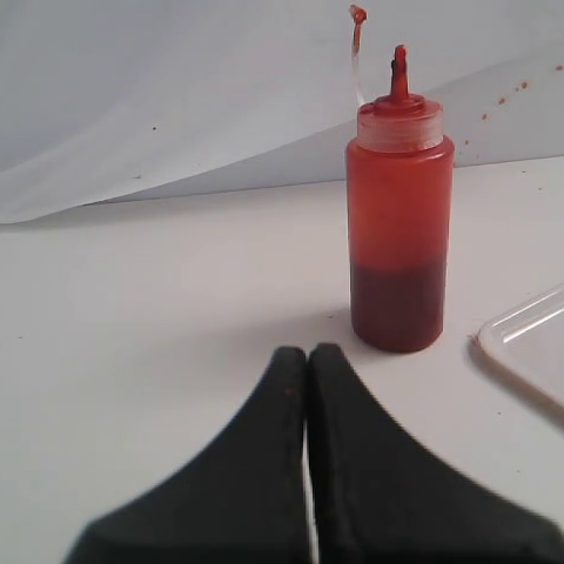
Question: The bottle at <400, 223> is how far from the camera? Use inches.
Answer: 14.2 in.

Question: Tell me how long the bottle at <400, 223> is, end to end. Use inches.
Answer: 7.9 in.

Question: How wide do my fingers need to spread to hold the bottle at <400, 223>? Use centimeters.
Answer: 6.5 cm.

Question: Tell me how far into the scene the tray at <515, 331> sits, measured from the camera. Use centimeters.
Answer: 41.5 cm.

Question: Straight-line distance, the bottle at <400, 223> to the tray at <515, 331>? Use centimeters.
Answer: 13.0 cm.

